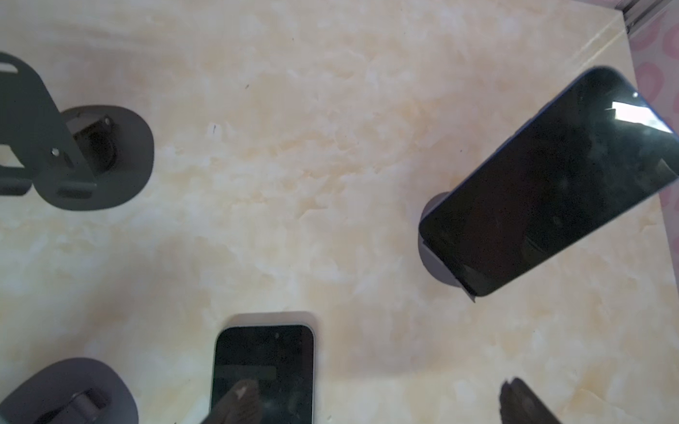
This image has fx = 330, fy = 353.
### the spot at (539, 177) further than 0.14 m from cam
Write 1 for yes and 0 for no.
1

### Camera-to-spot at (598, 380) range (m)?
Around 0.268 m

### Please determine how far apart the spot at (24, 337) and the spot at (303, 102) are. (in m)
Around 0.258 m

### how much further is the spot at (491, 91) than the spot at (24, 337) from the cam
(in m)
Around 0.086 m

